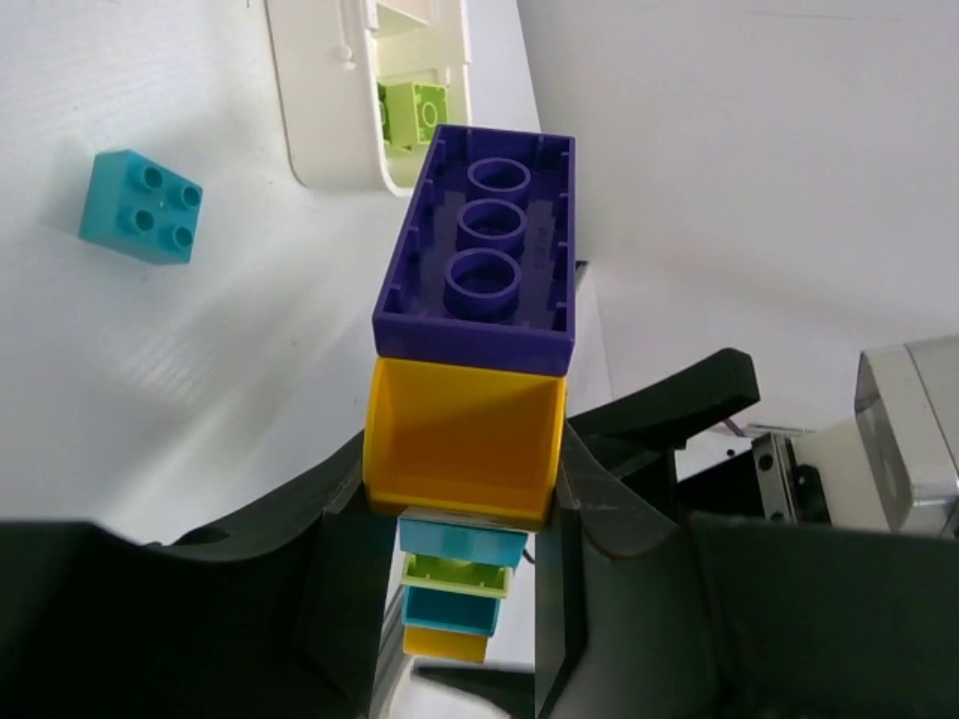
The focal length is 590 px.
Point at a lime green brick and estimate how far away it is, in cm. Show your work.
Location: (430, 572)
Edges: (405, 569), (510, 584)
Size in pixels = sqrt((510 - 405)**2 + (584 - 569)**2) = 106 px
Actual size ~ 2.5 cm
Depth = focal length * actual size / size in pixels = 590 * 2.5 / 106 = 13.9 cm
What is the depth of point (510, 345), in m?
0.10
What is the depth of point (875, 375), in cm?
15.3
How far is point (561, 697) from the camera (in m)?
0.08
